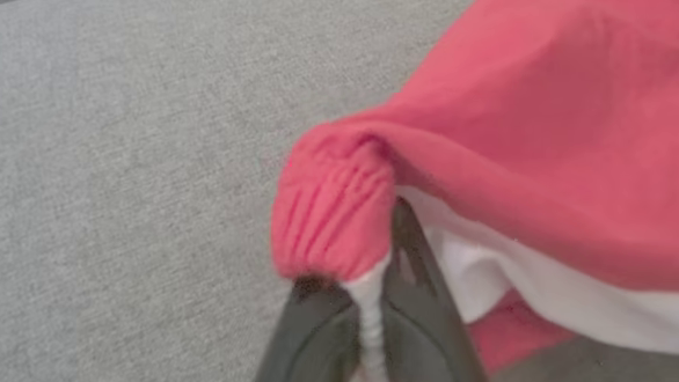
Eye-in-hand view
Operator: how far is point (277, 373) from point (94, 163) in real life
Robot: around 16.1 centimeters
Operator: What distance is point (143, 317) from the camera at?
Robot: around 16.9 centimeters
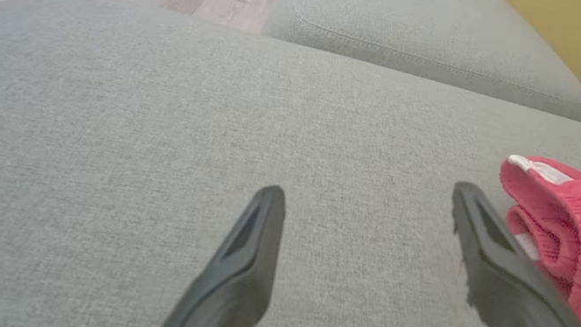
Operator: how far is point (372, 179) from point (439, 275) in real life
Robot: around 7.7 centimeters
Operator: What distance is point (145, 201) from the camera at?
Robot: around 23.1 centimeters
